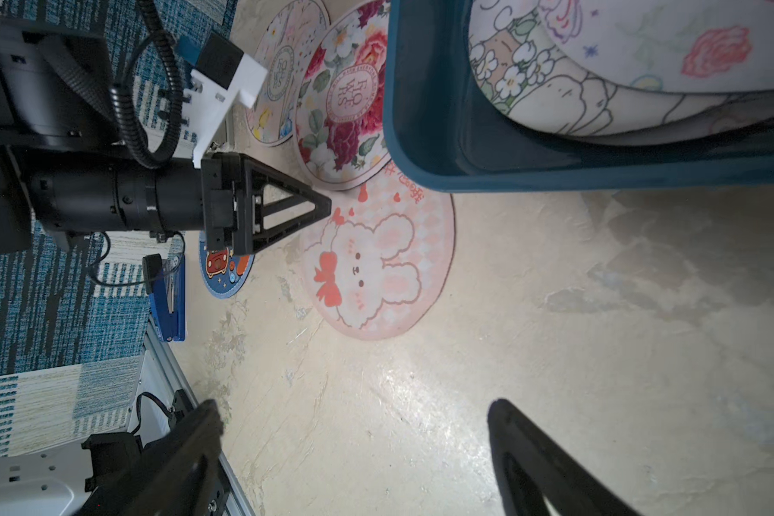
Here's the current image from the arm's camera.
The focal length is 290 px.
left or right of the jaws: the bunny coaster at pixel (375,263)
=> right
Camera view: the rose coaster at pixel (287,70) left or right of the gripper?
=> left
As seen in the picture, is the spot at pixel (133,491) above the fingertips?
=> no
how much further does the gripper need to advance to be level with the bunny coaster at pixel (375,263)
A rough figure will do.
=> 7 inches
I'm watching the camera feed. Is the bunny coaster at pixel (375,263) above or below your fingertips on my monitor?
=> above
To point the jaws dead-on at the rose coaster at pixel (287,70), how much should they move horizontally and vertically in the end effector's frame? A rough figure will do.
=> left by 4 inches, up by 5 inches
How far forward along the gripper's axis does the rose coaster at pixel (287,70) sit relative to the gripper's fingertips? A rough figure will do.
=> 15 inches
